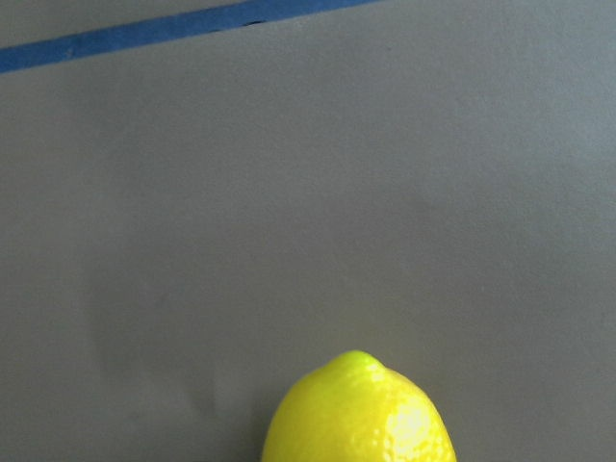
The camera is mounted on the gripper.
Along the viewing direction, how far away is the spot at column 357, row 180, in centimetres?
18.5

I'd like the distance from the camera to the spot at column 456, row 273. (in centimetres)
18.5

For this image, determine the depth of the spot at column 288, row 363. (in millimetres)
184

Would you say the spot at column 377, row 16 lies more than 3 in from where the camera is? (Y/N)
Y

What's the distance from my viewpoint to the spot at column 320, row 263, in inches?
7.3

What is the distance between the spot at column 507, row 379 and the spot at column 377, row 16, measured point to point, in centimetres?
16.0

